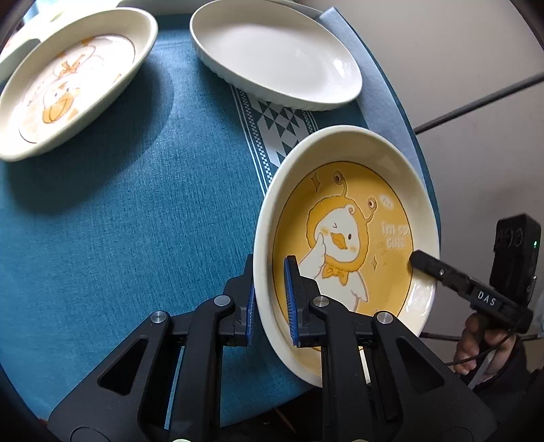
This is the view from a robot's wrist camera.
> What's the distance to the white oval dish seen at <272, 51> from the camera position in m?
0.168 metres
> Estimate the distance between the camera and the round yellow cartoon-duck ceramic plate seen at <347, 238>. I need it in m.
0.147 metres
> So how far away from us is the blue tablecloth seen at <119, 221> in this picture in m?
0.105 metres
> What distance is the surface at <279, 282> from the camera at in m?
0.114 metres
> Of the surface at <242, 303> and the surface at <409, 201>, which lies nearer to the camera?
the surface at <242, 303>
